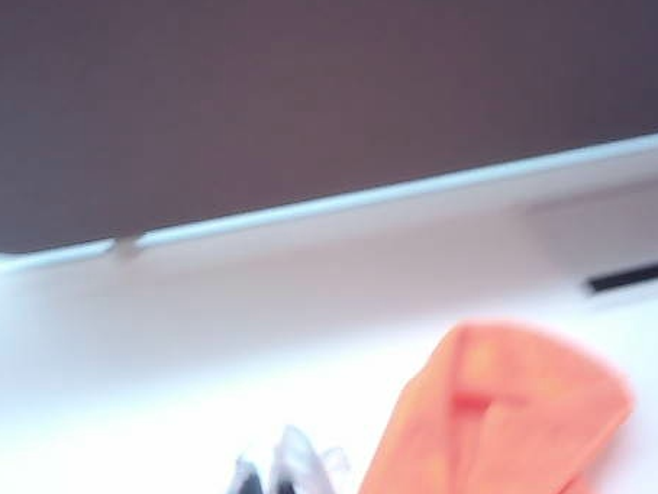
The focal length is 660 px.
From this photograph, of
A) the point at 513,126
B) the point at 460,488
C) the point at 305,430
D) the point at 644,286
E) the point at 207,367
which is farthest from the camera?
the point at 513,126

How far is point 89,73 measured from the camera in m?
0.380

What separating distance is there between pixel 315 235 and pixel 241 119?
0.121m

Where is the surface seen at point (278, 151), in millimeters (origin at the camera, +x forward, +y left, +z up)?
(465, 35, 68)

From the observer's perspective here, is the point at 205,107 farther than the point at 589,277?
No

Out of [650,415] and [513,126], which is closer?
[650,415]

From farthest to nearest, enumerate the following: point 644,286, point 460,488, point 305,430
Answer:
point 644,286 → point 305,430 → point 460,488

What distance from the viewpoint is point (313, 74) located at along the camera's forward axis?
16.70 inches

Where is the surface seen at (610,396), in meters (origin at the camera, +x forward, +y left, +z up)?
(0.383, -0.163, -0.086)

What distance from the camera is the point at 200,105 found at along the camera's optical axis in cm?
41.7

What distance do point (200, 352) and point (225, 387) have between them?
33 mm

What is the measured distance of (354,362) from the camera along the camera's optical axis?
1.435 feet

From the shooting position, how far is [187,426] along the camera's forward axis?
0.408 m

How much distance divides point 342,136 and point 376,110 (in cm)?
3.0

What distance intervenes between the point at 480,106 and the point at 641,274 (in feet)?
0.563

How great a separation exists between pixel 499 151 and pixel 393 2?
7.04 inches

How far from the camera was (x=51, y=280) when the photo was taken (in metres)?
0.487

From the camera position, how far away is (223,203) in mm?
487

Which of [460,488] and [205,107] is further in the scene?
[205,107]

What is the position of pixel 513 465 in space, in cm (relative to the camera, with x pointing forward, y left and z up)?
(36.8, -10.3, -12.2)

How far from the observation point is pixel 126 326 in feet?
1.506

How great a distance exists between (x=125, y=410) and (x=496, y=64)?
1.117ft

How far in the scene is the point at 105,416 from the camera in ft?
1.356
